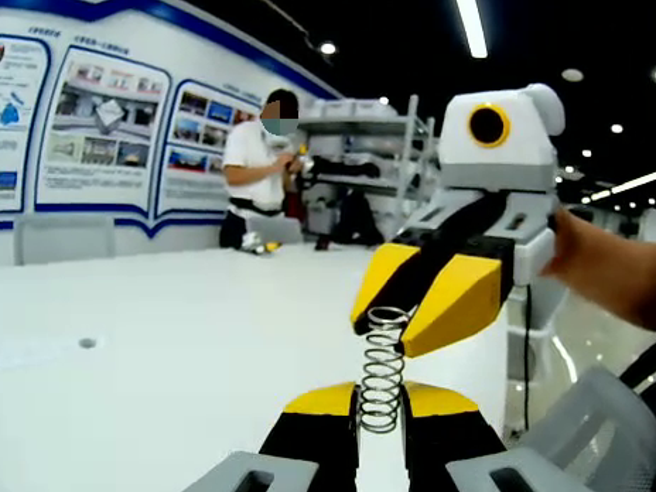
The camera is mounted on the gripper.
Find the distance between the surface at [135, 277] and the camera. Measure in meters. The surface at [135, 277] sits about 0.751 m away.
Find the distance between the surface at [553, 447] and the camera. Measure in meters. The surface at [553, 447] sits about 0.188 m away.
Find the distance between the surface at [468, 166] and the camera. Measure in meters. The surface at [468, 166] sits about 0.169 m away.
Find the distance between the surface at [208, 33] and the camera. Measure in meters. The surface at [208, 33] sits about 1.949 m away.
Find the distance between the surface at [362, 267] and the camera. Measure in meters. The surface at [362, 267] sits about 1.313 m away.
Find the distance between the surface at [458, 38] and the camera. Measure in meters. The surface at [458, 38] sits about 2.398 m away.
